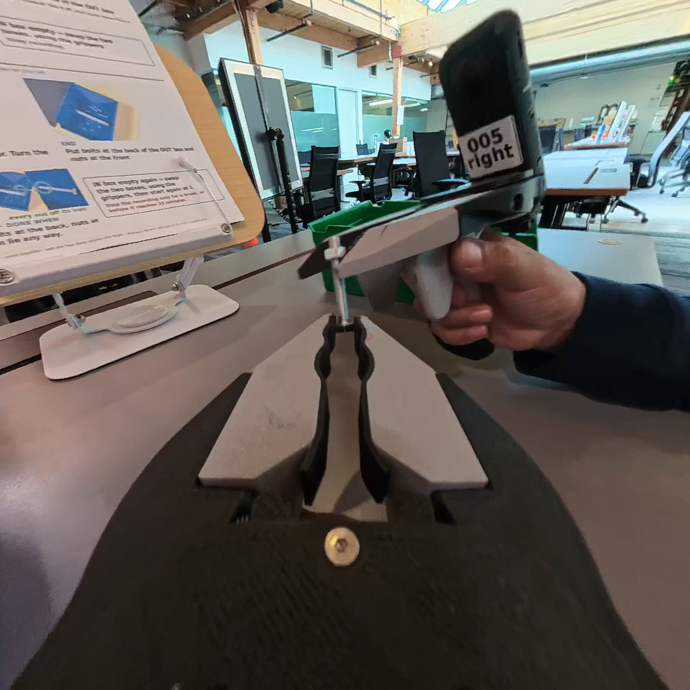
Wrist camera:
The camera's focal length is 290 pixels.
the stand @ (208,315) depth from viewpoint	41.2 cm
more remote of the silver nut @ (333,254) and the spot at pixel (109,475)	the spot at pixel (109,475)
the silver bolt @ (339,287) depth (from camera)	13.5 cm
